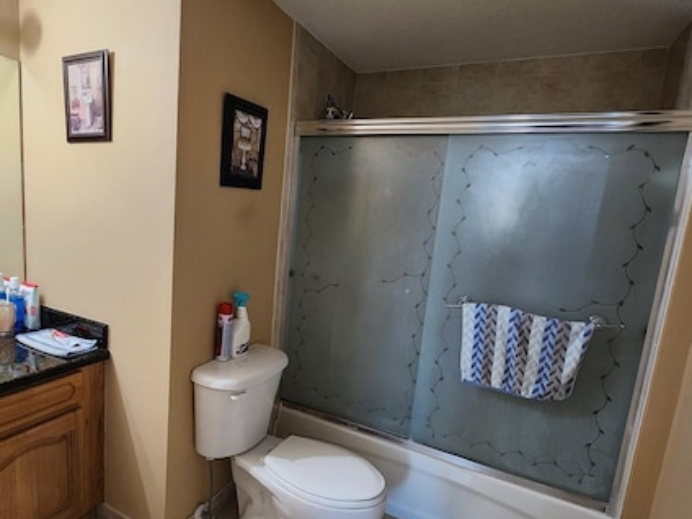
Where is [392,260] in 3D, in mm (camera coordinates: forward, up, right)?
(1962, -8, 186)

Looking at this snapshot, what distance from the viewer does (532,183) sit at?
1734mm

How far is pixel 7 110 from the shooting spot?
1.57 meters

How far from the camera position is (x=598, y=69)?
2.16 m

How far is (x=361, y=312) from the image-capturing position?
2030mm

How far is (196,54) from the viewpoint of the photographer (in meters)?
1.37

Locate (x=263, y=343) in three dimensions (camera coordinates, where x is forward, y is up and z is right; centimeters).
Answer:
(200, -40, -41)

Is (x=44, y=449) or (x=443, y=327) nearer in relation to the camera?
(x=44, y=449)

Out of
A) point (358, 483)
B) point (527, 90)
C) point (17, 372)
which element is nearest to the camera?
point (17, 372)

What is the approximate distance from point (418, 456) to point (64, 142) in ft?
6.38

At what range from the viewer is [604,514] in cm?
169

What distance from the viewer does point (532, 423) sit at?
5.86 feet

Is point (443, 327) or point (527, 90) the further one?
point (527, 90)

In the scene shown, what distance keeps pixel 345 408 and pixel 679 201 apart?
59.0 inches

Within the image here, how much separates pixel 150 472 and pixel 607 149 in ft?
6.56

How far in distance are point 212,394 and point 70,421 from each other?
523 millimetres

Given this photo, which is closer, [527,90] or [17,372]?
[17,372]

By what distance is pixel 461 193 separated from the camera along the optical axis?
1.84m

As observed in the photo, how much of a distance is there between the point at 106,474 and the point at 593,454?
1.88 m

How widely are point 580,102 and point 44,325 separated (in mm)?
2570

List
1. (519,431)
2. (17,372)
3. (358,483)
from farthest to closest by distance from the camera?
1. (519,431)
2. (358,483)
3. (17,372)

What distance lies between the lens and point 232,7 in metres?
1.51

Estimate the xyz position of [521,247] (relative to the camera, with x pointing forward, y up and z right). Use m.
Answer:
(1.76, 0.04, 0.65)
